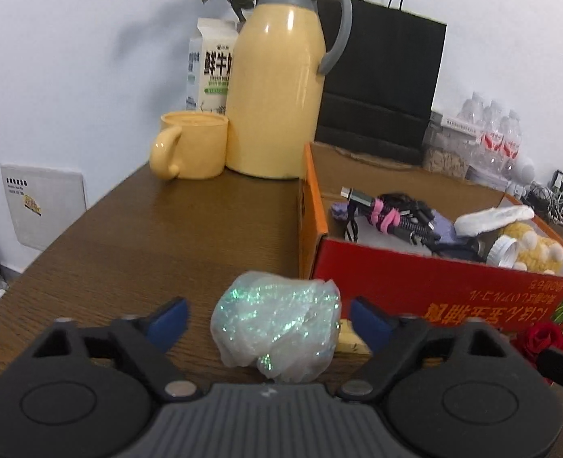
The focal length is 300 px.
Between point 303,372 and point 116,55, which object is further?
point 116,55

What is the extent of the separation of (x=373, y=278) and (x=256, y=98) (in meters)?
0.30

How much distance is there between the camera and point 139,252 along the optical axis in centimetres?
24.0

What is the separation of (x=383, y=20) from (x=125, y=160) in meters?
0.67

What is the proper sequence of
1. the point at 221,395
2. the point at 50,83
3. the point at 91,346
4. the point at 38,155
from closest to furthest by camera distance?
the point at 221,395, the point at 91,346, the point at 50,83, the point at 38,155

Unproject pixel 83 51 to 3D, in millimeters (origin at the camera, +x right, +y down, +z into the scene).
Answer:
(-498, -452, 542)

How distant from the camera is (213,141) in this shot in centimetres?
37.6

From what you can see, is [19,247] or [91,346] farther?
[19,247]

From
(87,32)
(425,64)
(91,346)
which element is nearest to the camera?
(91,346)

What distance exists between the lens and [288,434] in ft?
0.15

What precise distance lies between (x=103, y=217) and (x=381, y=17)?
53.9 cm

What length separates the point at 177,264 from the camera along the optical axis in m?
0.24

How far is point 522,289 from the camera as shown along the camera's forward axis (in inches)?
6.99

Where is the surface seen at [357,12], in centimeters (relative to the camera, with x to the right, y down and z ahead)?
(14.0, -38.5, 42.6)

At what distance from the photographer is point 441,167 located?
528 millimetres

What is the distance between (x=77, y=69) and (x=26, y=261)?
0.82 m

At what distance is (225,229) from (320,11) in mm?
426

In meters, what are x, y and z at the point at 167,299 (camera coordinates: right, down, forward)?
(-0.081, 0.051, 0.200)

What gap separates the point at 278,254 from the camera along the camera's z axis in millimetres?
271

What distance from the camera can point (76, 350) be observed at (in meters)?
0.07

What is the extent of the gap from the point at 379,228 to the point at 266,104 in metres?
0.24

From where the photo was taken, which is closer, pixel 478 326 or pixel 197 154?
pixel 478 326

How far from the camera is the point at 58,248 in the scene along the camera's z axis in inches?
8.64
